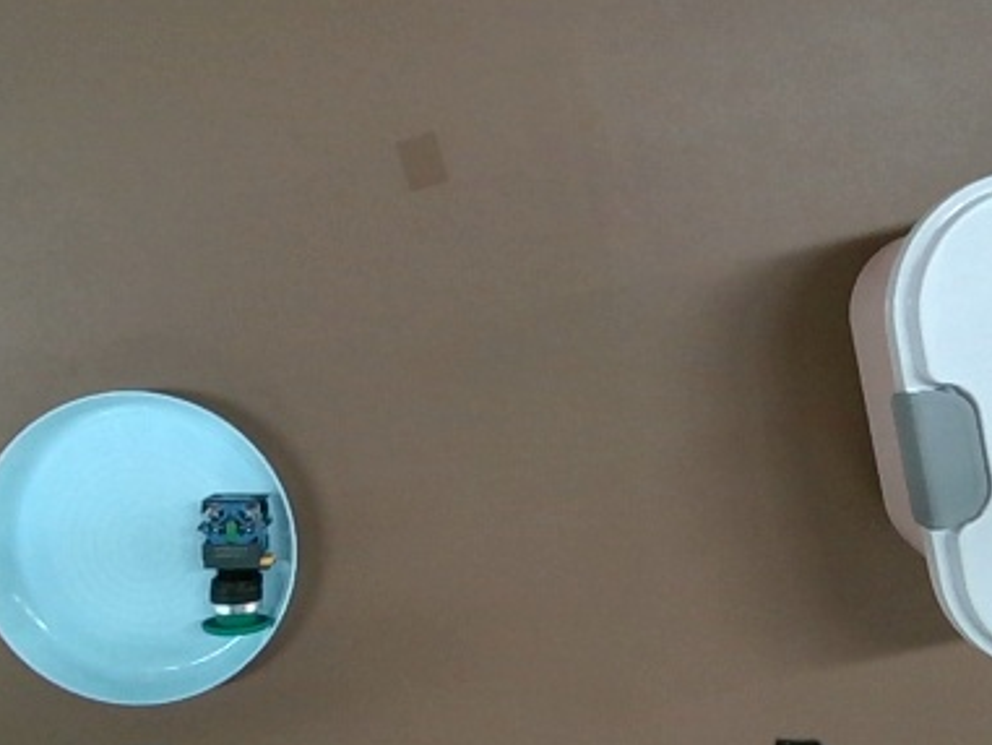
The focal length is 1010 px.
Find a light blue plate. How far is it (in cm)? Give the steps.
Position in the image: (95, 579)
Edge pixels: (20, 435), (249, 663)
Span in the image = sqrt((249 - 20)^2 + (663 - 435)^2) = 323 px
Real span ≈ 18.6 cm
Distance from the camera = focal length * real span / span in the image = 1010 * 18.6 / 323 = 58.2 cm
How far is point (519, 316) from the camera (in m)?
0.60
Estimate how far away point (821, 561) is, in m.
0.62
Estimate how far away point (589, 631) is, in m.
0.61
